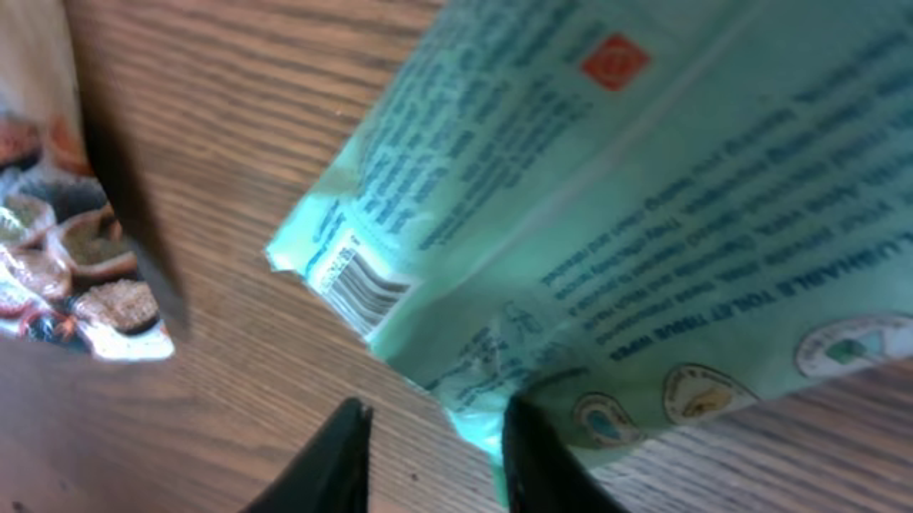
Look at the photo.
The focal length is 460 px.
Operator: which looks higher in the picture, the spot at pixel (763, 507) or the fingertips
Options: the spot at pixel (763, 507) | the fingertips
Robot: the fingertips
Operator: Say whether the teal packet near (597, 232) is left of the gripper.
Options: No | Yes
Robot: No
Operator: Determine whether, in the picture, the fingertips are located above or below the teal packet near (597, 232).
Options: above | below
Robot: below
